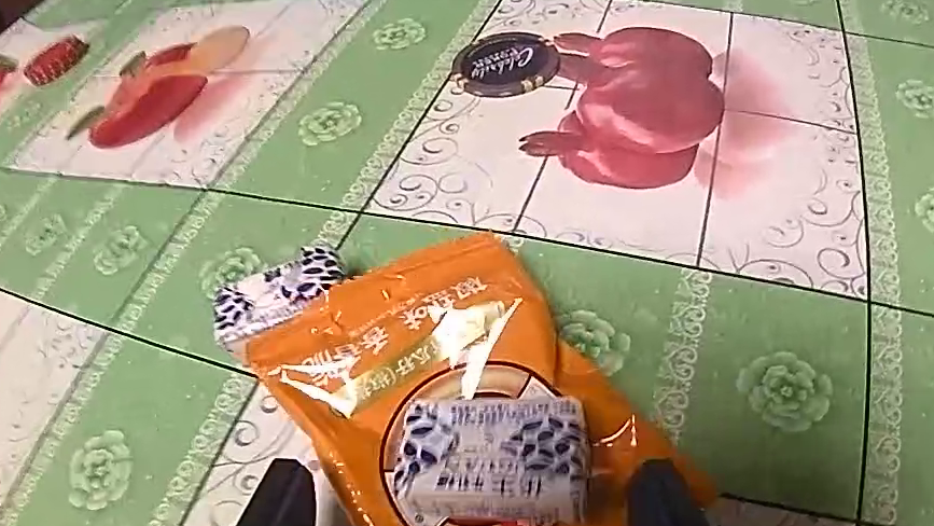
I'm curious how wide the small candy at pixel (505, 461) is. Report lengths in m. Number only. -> 0.022
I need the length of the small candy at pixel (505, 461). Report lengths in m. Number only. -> 0.035
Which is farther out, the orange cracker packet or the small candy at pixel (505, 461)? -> orange cracker packet
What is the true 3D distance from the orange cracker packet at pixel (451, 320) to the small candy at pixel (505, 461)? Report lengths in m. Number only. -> 0.034
